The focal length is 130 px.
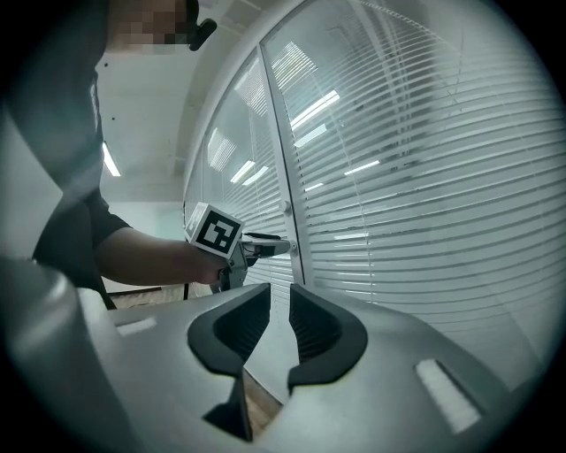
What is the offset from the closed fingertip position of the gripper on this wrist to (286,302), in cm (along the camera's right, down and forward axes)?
(1.7, 17.3, 24.6)

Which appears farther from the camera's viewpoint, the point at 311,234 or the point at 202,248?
the point at 311,234

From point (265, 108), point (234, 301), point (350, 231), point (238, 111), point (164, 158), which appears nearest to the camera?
point (234, 301)

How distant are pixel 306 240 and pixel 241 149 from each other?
1.598 feet

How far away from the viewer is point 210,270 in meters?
0.20

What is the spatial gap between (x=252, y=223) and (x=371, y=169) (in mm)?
388

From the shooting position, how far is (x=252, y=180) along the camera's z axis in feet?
1.52

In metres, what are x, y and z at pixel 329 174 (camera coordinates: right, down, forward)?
(0.100, -0.107, 0.272)

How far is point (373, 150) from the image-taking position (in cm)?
20.5

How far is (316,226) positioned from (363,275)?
0.14 meters

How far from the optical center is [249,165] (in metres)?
0.48

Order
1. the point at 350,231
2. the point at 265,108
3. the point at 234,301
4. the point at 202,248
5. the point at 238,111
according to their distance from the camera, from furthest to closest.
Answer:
the point at 238,111
the point at 265,108
the point at 350,231
the point at 202,248
the point at 234,301

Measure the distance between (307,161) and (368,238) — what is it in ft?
0.73

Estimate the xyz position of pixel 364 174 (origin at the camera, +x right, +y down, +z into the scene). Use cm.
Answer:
(15.3, -9.3, 22.1)

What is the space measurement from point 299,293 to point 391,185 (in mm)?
233

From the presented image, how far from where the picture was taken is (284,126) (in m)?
0.35

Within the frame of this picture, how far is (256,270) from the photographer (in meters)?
0.46

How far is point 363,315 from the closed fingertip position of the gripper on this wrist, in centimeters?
7.0

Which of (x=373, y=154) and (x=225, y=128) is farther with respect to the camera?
(x=225, y=128)

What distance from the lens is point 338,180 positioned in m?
0.26

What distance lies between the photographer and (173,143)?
2.03 meters

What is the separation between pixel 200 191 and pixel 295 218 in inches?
45.44

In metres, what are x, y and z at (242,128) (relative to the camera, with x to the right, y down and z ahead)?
(-0.189, -0.443, 0.531)

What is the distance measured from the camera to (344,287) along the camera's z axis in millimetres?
248

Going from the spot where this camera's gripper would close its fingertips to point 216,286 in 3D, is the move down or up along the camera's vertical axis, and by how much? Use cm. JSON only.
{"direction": "down", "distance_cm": 6.5}

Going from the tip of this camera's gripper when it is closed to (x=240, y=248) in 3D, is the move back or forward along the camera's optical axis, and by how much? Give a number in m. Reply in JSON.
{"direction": "forward", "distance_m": 0.107}
